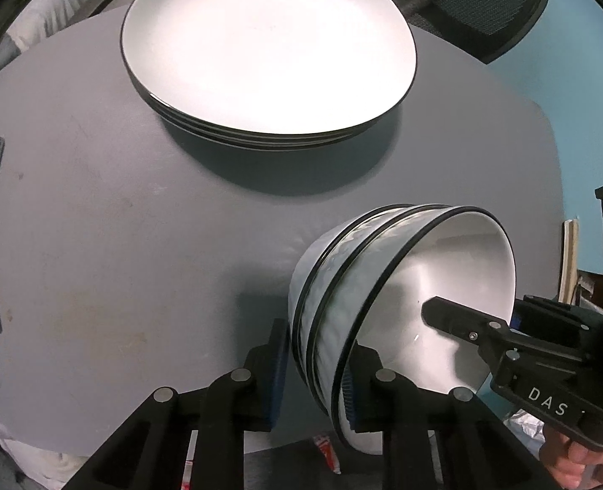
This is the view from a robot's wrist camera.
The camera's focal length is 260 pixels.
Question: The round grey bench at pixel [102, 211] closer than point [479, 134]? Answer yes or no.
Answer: Yes

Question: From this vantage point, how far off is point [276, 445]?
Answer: 15 centimeters

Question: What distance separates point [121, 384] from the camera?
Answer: 12 centimeters

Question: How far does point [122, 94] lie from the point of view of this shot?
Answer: 11 centimeters

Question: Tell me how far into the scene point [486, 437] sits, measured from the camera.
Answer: 4 centimeters

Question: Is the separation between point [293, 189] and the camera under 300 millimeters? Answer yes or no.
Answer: Yes

